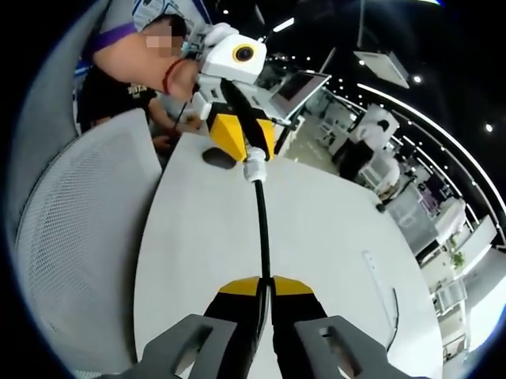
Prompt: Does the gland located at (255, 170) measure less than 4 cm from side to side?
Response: Yes

